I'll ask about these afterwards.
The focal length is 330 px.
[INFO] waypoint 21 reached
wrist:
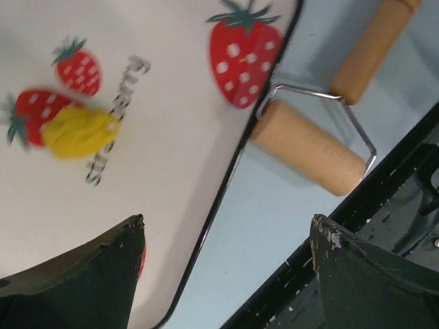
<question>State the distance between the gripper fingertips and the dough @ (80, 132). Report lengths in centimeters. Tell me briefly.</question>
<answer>About 14.8 cm straight-line.</answer>
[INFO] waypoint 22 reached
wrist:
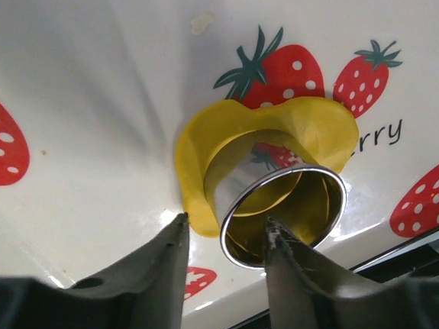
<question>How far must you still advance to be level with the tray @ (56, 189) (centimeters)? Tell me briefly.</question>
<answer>Roughly 1.0 cm ahead of the tips.</answer>
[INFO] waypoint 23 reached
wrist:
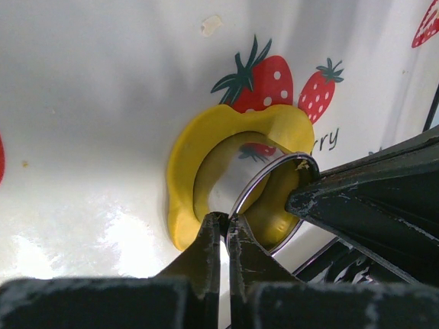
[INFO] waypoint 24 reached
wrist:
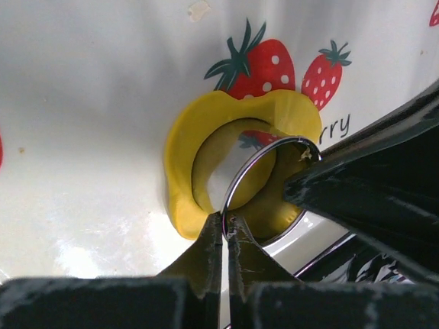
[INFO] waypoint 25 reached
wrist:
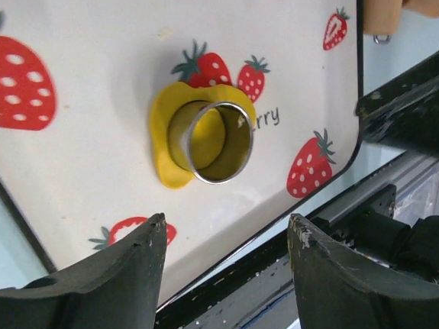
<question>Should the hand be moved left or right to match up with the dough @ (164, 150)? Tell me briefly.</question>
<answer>Confirmed: left.</answer>
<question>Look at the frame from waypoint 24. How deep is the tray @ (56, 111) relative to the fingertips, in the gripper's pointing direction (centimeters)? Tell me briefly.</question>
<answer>Approximately 1.0 cm.</answer>
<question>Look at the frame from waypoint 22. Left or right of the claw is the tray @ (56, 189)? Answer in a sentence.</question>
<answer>Pretty sure it's left.</answer>
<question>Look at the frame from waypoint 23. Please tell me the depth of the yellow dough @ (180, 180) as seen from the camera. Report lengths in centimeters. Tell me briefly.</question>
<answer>15.0 cm from the camera.</answer>
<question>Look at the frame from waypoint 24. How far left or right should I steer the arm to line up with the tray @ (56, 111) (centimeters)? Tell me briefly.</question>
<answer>5.9 cm to the left, more or less.</answer>
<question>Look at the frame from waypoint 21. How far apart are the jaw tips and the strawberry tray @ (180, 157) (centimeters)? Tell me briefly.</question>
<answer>14.2 cm in a straight line.</answer>
